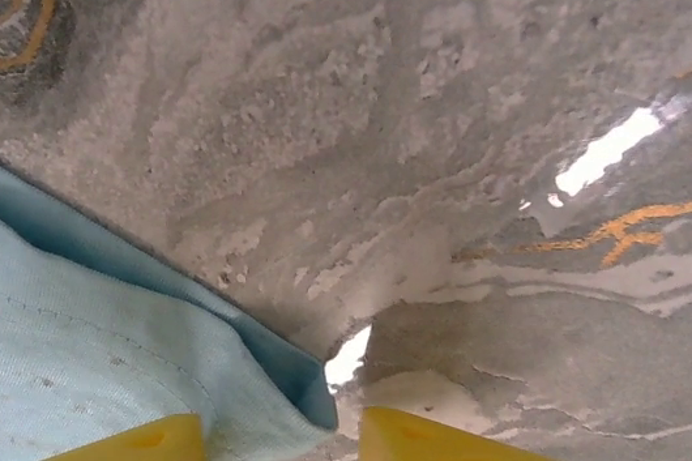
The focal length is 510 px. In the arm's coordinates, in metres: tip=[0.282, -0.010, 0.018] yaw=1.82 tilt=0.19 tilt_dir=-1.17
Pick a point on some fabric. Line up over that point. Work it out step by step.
Fabric: at (22, 336)
Where the gripper would land: (284, 424)
Offset right in the picture ≈ -0.054 m
Offset up in the picture ≈ 0.012 m
Picture right, in the arm's axes = (cos(yaw), sin(yaw)) = (cos(1.82), sin(1.82)) = (-0.247, 0.969)
Picture up, in the arm's axes = (-sin(yaw), cos(yaw)) = (-0.969, -0.247)
Move = offset right × picture right + offset up × picture up = -0.054 × (-0.247, 0.969) + 0.012 × (-0.969, -0.247) = (0.002, -0.055) m
New position = tip + move = (0.282, -0.010) + (0.002, -0.055) = (0.284, -0.065) m
Length of the move = √(0.002² + (-0.055)²) = 0.055 m
Lined up before moving (within 0.02 m)? 0.055 ≥ 0.02, so no
